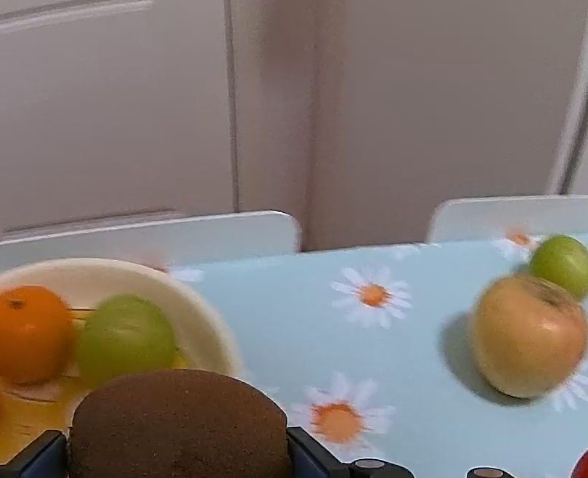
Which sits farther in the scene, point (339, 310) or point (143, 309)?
point (339, 310)

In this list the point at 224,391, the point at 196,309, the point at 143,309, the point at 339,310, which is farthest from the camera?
the point at 339,310

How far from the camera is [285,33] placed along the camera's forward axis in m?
1.14

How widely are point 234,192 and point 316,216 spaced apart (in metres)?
0.21

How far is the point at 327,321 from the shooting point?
332mm

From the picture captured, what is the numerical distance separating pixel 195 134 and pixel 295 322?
0.98 meters

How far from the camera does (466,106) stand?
63.6 centimetres

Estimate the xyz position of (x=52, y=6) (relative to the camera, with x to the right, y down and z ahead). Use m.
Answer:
(-0.463, -0.497, 0.966)

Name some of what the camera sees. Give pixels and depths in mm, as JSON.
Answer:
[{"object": "cream bowl", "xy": [210, 314], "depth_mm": 282}, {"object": "brown kiwi", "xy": [177, 452], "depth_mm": 116}, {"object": "green fruit", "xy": [126, 338], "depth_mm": 241}]

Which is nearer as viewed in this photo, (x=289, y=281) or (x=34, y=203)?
(x=289, y=281)

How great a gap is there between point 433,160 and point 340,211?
449 millimetres

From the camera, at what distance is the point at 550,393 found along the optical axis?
0.30m

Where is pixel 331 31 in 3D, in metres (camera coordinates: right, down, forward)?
(0.091, -0.423, 1.056)

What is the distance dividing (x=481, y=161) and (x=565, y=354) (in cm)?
40.1

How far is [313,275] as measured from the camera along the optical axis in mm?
362

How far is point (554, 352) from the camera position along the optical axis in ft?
0.85

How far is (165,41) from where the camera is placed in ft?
3.56

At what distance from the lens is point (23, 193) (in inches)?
47.23
